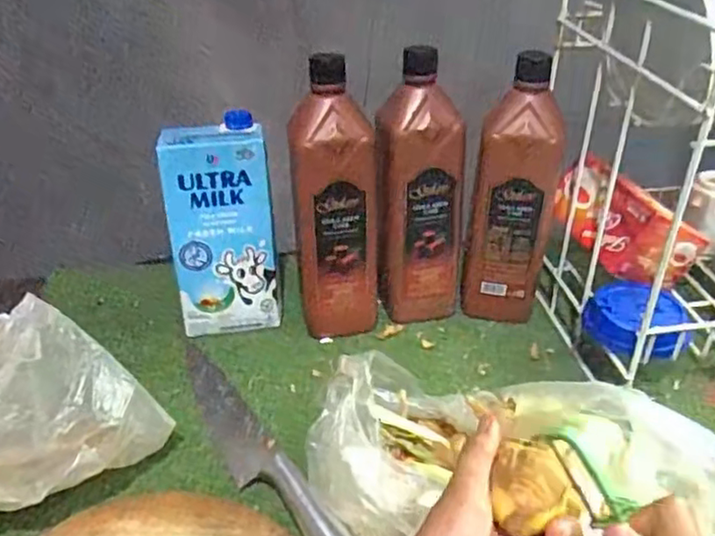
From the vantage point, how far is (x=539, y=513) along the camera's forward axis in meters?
0.345

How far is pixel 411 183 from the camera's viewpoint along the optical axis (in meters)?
0.581

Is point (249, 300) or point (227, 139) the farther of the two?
point (249, 300)

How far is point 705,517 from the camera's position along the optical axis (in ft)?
1.298

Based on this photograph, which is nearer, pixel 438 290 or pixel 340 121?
pixel 340 121

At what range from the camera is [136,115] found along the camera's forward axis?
118.8cm

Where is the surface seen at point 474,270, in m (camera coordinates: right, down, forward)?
(0.114, 0.003, 0.636)

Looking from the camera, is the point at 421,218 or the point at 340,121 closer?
the point at 340,121

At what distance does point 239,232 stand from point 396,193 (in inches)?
5.85

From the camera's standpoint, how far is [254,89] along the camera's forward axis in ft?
3.973

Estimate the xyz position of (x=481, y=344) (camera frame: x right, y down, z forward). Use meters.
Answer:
(0.121, 0.075, 0.640)

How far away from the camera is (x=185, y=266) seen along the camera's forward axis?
60.2cm

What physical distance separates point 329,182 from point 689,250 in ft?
1.079

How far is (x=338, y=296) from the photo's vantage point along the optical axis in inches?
24.35

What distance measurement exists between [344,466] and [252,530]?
86mm

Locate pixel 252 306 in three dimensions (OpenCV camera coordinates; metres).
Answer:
(-0.103, 0.038, 0.635)

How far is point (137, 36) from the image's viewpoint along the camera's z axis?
111.9 centimetres

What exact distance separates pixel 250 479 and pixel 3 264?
0.859 m

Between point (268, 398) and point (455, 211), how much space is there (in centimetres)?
24.1

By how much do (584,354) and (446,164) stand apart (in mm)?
228

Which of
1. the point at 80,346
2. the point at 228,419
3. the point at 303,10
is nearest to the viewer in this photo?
the point at 80,346

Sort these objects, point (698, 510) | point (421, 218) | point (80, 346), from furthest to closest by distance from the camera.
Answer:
point (421, 218), point (80, 346), point (698, 510)

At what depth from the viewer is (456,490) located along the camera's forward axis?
0.353 m
